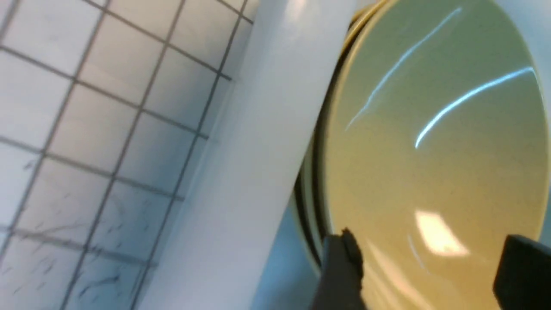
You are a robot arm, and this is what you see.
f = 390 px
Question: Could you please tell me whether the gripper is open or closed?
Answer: It is open

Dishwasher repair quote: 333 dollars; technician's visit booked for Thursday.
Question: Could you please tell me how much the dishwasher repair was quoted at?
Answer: 333 dollars

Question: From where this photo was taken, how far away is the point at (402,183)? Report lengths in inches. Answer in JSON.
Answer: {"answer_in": 11.7}

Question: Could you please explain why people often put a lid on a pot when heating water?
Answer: A lid keeps heat and steam in, so the water warms up faster.

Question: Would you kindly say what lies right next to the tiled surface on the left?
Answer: A smooth, pale diagonal band lies right next to the tiled surface.

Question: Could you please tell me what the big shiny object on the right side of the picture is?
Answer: A pale greenish-beige dish

